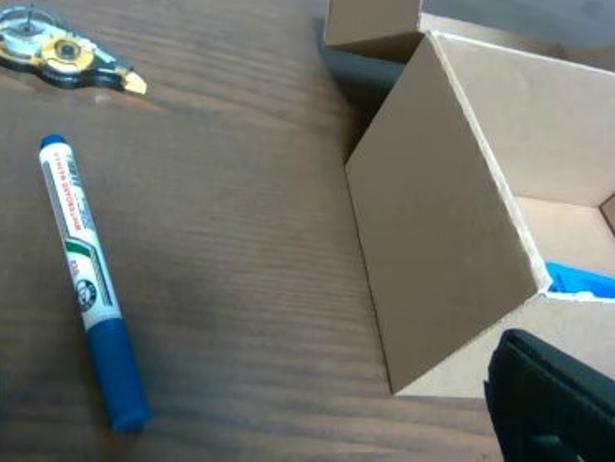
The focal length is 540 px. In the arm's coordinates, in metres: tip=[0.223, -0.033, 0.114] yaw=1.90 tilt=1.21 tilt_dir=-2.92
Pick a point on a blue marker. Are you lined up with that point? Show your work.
Blue marker: at (95, 292)
Where the gripper would land if lowered vertically: below the picture
Error right in the picture ≈ -0.028 m
Error up in the picture ≈ 0.069 m
Picture right, in the arm's axes = (cos(yaw), sin(yaw)) = (cos(1.90), sin(1.90)) = (-0.323, 0.946)
Picture up, in the arm's axes = (-sin(yaw), cos(yaw)) = (-0.946, -0.323)
Move = error right · picture right + error up · picture up = -0.028 · (-0.323, 0.946) + 0.069 · (-0.946, -0.323) = (-0.056, -0.049) m
Target = tip + move = (0.223, -0.033) + (-0.056, -0.049) = (0.167, -0.082) m
Length of the move = √((-0.056)² + (-0.049)²) = 0.074 m
Lined up (within 0.02 m)? 0.074 ≥ 0.02, so no
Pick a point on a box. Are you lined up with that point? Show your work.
Box: at (551, 151)
Where the gripper would land if lowered vertically: below the picture
Error right in the picture ≈ 0.219 m
Error up in the picture ≈ 0.185 m
Picture right, in the arm's axes = (cos(yaw), sin(yaw)) = (cos(1.90), sin(1.90)) = (-0.323, 0.946)
Picture up, in the arm's axes = (-sin(yaw), cos(yaw)) = (-0.946, -0.323)
Move = error right · picture right + error up · picture up = 0.219 · (-0.323, 0.946) + 0.185 · (-0.946, -0.323) = (-0.246, 0.147) m
Target = tip + move = (0.223, -0.033) + (-0.246, 0.147) = (-0.023, 0.114) m
Length of the move = √((-0.246)² + 0.147²) = 0.287 m
Lined up (within 0.02 m)? 0.287 ≥ 0.02, so no
